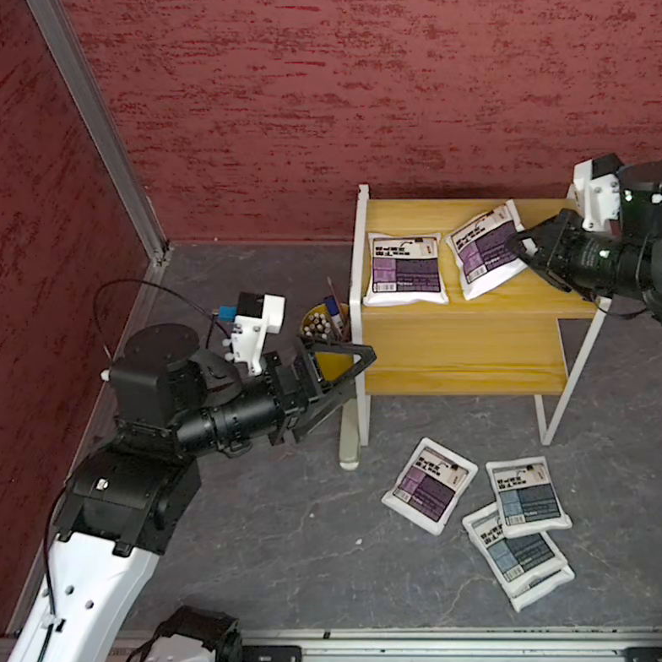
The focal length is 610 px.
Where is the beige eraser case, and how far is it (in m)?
(349, 426), 0.932 m
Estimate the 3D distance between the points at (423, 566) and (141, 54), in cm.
87.9
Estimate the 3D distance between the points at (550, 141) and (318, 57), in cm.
42.1
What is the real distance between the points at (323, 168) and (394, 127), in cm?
15.9
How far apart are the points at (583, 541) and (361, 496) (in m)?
0.325
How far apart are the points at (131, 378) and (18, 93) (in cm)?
62.2
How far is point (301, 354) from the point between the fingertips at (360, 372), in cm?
10.1
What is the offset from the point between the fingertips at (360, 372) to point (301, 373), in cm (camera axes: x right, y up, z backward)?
-4.2, 1.0, 9.4
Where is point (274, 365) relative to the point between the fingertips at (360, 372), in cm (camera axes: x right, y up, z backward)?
-6.9, 1.6, 7.6
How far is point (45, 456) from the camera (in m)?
0.916
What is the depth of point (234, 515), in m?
0.891
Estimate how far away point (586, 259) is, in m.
0.598
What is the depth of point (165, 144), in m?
1.098
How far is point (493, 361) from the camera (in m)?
0.846
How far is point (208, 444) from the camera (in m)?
0.539
